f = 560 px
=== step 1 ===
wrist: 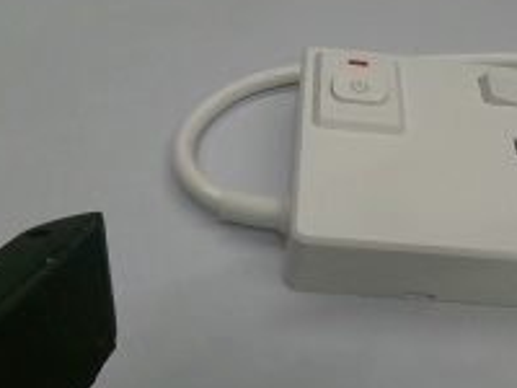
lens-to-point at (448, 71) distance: 19.5 centimetres
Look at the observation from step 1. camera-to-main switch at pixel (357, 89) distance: 18.4 centimetres
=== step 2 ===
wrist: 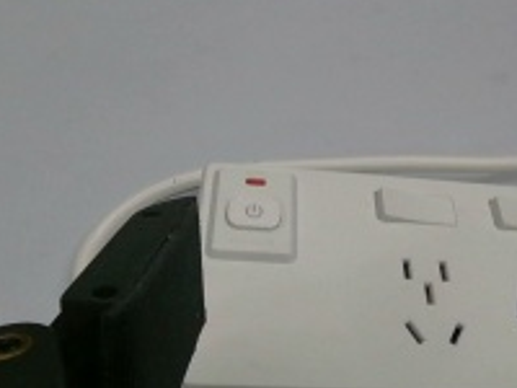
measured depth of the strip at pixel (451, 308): 17.2 centimetres
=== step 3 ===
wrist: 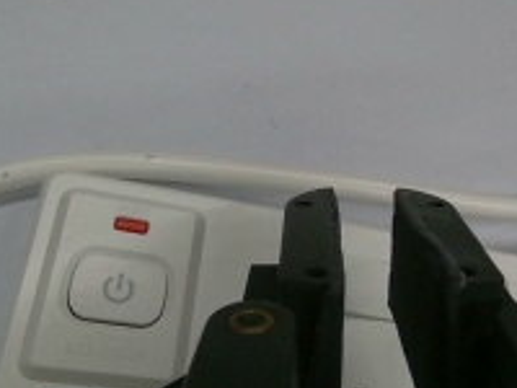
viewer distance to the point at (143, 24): 17.3 centimetres
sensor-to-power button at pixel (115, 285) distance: 11.3 centimetres
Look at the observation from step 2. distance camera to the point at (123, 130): 25.1 centimetres
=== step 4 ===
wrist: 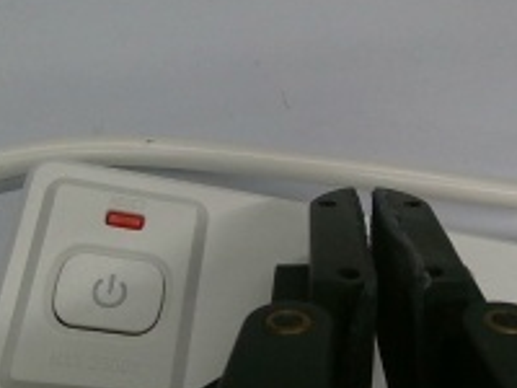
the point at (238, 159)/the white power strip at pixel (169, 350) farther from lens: the point at (238, 159)
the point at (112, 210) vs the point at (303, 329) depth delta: 3.7 centimetres
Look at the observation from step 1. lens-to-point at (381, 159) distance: 16.7 centimetres
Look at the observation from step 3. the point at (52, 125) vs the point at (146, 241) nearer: the point at (146, 241)
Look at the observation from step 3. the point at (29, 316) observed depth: 11.0 centimetres
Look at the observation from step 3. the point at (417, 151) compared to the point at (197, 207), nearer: the point at (197, 207)
